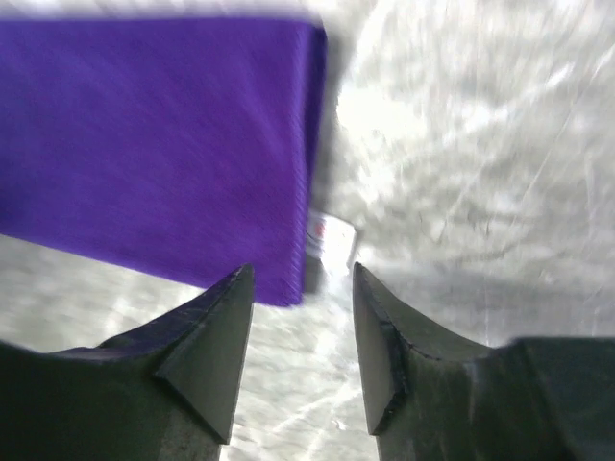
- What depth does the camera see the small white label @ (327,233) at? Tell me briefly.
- Its depth is about 19.8 cm.
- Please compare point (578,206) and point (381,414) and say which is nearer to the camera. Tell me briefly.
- Point (381,414) is closest.
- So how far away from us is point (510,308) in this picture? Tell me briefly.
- 17.3 cm, roughly.
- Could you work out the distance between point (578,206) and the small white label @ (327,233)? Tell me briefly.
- Somewhere around 11.3 cm.
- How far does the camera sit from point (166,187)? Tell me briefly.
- Close to 22.1 cm.
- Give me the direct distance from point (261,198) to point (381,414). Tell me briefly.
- They're about 13.5 cm apart.
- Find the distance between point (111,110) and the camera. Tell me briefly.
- 22.4 cm.
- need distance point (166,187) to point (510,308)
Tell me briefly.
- The distance is about 19.3 cm.
